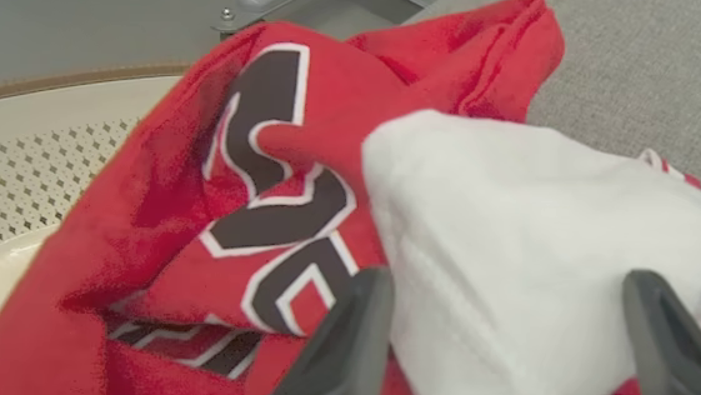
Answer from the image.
Relative to the camera, the garment seen at (144,350) sits at a depth of 156 mm.
The surface at (572,5) is at a depth of 292 mm.
Measured from the camera, the farther of the surface at (471,285) and the surface at (651,361) is the surface at (471,285).
The surface at (594,43) sits 267 mm from the camera.
Of the surface at (407,328) and the surface at (303,174), the one nearer the lens is the surface at (407,328).
The depth at the surface at (258,381) is 139 mm.
